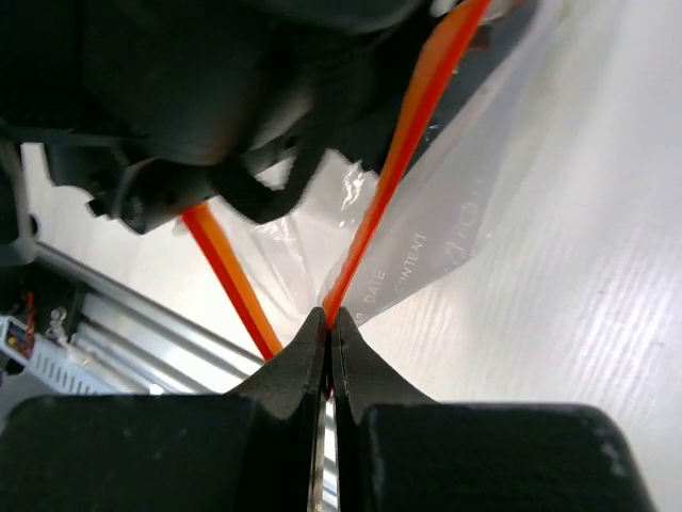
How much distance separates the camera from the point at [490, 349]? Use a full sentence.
From the look of it, the point at [490, 349] is 25.8 cm from the camera.

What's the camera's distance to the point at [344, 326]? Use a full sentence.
The photo places the point at [344, 326] at a depth of 12.1 cm.

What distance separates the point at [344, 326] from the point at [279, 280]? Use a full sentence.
The distance separating the point at [344, 326] and the point at [279, 280] is roughly 20.4 cm.

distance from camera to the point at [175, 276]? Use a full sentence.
The estimated depth of the point at [175, 276] from the camera is 36.1 cm.

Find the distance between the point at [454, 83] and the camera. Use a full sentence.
Relative to the camera, the point at [454, 83] sits at a depth of 16.4 cm.

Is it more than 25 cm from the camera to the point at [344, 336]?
no

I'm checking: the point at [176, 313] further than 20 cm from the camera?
yes

